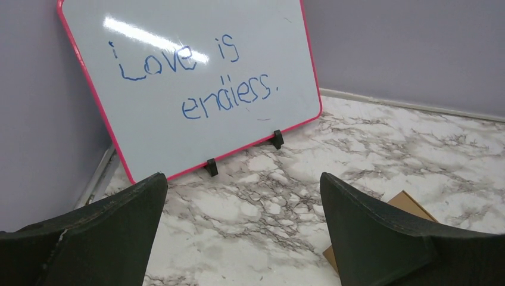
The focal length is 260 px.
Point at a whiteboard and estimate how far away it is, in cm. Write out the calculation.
Pixel: (199, 68)
Opposite edges: (93, 93), (310, 51)
Span in the image = √((310 - 93)² + (93 - 51)²) = 221 px
True span ≈ 41.1 cm
Depth = focal length · true span / span in the image = 260 · 41.1 / 221 = 48.4 cm
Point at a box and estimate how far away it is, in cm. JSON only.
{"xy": [402, 201], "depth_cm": 44.5}
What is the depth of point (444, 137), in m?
0.644
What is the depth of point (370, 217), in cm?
8.6
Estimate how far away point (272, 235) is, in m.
0.423
